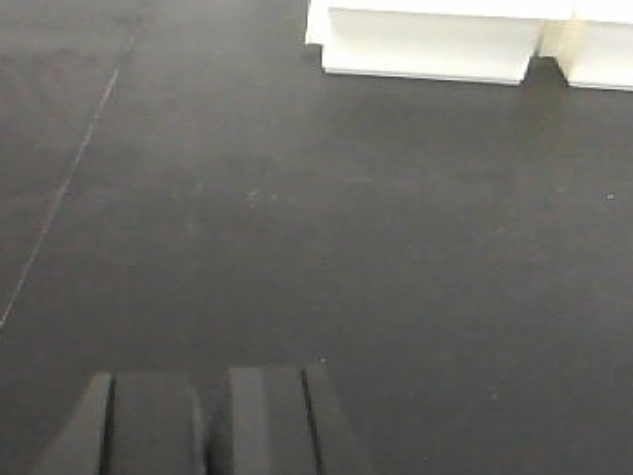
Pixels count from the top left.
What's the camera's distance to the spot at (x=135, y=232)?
419 millimetres from the camera.

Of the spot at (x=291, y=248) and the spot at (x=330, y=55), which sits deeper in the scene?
The spot at (x=330, y=55) sits farther back.

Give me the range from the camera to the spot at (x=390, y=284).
The camera is 404 millimetres from the spot at (x=390, y=284).

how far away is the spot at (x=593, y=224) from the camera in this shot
The camera is 465 millimetres from the spot at (x=593, y=224).

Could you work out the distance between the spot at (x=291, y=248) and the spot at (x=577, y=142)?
Close to 210 millimetres.

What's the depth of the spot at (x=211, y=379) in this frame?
About 341 millimetres from the camera.

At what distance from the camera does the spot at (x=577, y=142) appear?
Depth: 542 millimetres.

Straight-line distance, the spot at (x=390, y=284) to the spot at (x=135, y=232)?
approx 121 millimetres

